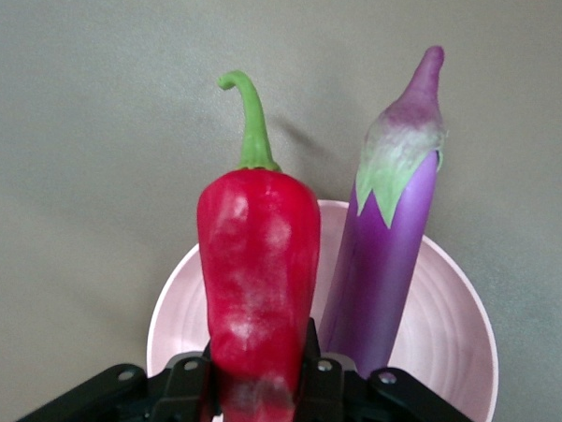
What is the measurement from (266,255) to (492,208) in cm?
16.6

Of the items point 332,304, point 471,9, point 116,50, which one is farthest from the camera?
point 116,50

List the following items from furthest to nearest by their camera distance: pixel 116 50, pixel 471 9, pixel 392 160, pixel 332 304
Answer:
pixel 116 50, pixel 471 9, pixel 332 304, pixel 392 160

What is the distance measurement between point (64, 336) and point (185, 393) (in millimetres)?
194

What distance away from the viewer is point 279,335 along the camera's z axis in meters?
0.11

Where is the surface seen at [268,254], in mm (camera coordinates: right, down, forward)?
(-3, 13, 104)

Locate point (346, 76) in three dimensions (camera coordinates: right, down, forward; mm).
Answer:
(38, -79, 211)

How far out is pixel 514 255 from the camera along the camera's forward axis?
21.0cm

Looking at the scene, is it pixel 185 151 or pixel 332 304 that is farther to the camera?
pixel 185 151

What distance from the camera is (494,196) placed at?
0.21 meters

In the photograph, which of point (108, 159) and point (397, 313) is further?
point (108, 159)

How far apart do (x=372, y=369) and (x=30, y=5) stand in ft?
0.94

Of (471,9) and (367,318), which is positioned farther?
(471,9)

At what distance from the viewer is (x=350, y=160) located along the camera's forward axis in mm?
215

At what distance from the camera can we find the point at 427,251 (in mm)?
191

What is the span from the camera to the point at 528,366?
21.5 centimetres

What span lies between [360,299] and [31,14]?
257mm

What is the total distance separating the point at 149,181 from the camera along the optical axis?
230 millimetres

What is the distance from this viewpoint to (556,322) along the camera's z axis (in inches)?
8.29

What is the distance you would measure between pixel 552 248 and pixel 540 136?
0.07m

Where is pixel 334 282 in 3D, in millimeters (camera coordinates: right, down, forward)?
(26, 35, 176)

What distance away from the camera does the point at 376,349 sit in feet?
0.55
